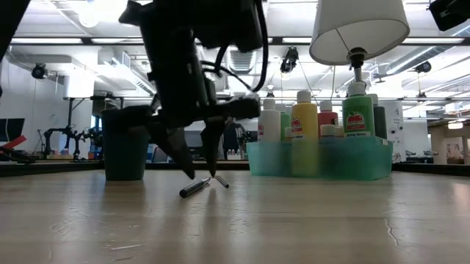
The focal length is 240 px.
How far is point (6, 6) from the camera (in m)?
0.35
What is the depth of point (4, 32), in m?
0.37
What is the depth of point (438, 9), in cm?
46.6
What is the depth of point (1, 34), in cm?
36.4
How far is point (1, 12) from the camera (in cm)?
35.3
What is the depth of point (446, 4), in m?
0.45
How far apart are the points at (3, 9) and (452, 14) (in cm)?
76.2
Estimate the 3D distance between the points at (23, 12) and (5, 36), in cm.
4.6
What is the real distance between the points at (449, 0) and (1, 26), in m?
0.76
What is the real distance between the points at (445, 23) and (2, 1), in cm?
75.7
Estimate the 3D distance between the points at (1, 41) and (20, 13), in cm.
5.2
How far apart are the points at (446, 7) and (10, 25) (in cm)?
75.8
